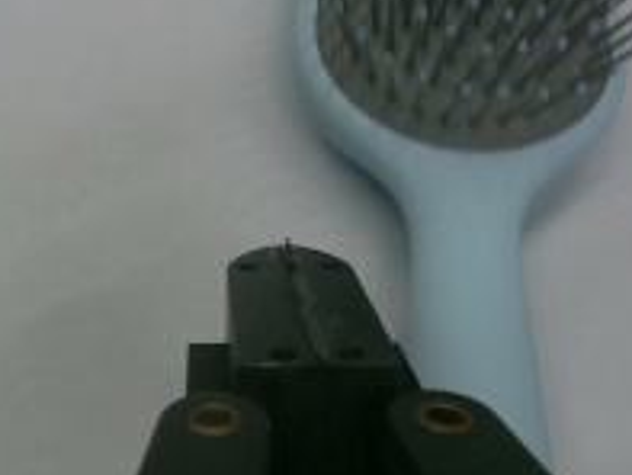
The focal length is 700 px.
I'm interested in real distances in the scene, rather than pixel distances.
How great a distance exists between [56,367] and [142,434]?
0.077 feet

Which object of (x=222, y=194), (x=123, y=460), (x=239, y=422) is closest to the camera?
(x=239, y=422)

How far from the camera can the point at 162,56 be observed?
17.4 cm

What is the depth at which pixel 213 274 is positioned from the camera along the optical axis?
150 millimetres

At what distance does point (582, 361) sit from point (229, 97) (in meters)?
0.098

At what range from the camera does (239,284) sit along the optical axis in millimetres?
102

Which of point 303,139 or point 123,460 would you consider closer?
point 123,460

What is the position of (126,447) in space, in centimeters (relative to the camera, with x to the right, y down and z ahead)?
(-3.8, 4.2, 13.3)

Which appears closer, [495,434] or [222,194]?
[495,434]

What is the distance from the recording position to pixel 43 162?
0.521 feet

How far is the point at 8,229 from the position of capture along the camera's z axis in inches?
5.93

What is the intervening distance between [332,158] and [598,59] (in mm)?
58

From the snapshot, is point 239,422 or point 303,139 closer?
point 239,422

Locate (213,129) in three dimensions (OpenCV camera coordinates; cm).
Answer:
(-2.5, -2.6, 16.6)

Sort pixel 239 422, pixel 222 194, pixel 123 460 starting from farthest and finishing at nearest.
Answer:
pixel 222 194 → pixel 123 460 → pixel 239 422

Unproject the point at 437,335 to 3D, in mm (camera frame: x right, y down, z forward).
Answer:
(20, 16, 119)

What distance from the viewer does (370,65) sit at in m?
0.153

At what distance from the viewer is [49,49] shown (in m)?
0.172

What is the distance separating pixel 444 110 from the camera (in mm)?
151

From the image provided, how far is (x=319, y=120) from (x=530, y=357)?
0.228 feet

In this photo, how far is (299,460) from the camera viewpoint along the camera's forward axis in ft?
0.260

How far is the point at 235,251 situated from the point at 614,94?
8.6 centimetres

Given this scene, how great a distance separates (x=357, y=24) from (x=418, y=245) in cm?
5.0
